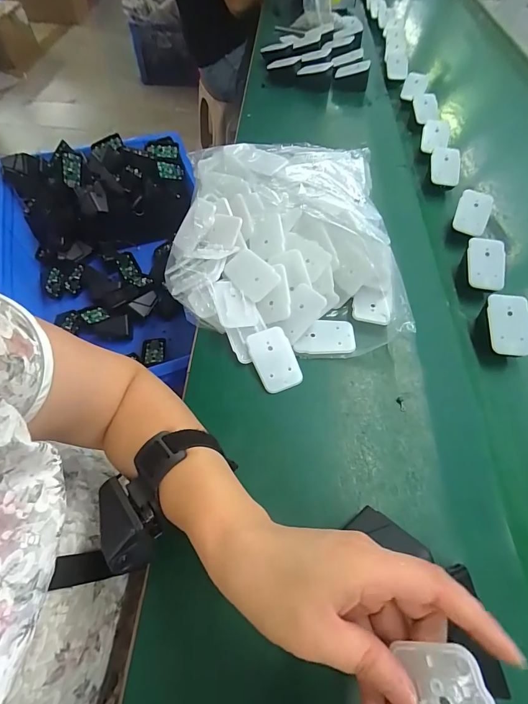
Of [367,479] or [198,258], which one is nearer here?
[367,479]

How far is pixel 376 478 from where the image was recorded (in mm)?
318

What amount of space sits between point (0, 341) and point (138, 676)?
23.4 cm

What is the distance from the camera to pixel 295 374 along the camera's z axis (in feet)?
1.211

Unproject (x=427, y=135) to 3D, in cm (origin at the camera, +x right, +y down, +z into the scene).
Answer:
(26.9, -35.8, 56.3)

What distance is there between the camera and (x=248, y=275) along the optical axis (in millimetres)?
405

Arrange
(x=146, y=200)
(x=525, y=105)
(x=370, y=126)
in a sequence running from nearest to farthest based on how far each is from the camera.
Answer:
(x=370, y=126), (x=146, y=200), (x=525, y=105)

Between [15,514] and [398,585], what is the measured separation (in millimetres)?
213

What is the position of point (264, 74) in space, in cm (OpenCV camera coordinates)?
(0.1, -57.3, 70.9)

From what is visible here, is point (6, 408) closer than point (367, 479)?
Yes

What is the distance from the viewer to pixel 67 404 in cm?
26.0

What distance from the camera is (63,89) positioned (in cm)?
171.6

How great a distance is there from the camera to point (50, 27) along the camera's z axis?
63.06 inches

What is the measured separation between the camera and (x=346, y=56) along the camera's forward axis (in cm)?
65.2

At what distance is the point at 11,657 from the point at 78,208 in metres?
0.714

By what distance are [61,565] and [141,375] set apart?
0.166 meters

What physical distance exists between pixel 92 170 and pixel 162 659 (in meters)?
0.789

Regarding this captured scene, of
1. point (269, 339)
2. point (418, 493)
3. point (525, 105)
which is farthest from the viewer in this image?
point (525, 105)

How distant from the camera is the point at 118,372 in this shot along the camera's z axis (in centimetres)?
29.6

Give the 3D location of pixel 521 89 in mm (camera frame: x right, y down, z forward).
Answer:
(876, -893, 1153)

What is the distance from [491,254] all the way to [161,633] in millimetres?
498

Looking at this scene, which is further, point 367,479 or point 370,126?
point 370,126

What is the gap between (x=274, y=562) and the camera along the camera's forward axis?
18.1 centimetres
